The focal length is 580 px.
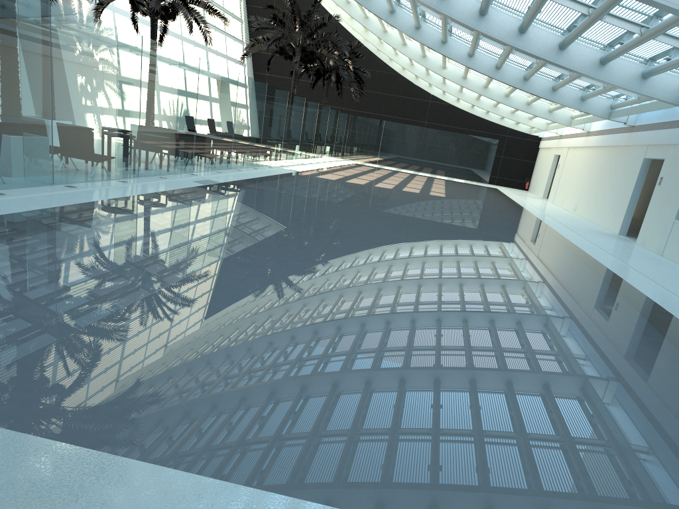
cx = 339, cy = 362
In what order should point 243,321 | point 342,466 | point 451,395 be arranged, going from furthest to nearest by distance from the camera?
point 243,321 > point 451,395 > point 342,466

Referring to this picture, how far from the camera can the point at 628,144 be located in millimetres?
18522

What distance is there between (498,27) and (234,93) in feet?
24.3

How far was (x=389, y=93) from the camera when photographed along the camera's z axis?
36.3 meters

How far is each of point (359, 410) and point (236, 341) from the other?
1272 mm

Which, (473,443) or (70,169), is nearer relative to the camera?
(473,443)

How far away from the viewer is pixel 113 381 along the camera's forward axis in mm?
3462

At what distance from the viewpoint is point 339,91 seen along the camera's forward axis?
36.8 metres

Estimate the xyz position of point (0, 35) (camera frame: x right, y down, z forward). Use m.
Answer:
(-4.55, -4.39, 7.77)

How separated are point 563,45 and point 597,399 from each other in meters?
11.0

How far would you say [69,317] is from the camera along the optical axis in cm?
430

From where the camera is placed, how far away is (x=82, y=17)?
367 inches

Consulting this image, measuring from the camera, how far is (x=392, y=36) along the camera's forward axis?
78.8 feet

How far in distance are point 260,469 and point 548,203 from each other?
28.2 meters

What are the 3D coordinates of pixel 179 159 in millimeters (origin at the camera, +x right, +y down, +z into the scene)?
(-3831, -4850, 13830)

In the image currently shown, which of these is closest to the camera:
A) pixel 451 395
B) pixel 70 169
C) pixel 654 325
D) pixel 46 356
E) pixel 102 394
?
pixel 102 394

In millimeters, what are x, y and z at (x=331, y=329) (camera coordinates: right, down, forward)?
(-72, -287, 5030)

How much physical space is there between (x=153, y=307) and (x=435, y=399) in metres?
2.46

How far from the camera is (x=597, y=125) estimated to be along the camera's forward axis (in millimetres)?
22839

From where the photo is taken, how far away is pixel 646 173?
17055mm

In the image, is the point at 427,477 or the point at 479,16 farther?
the point at 479,16

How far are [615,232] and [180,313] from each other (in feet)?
55.6

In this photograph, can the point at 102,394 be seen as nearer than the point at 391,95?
Yes
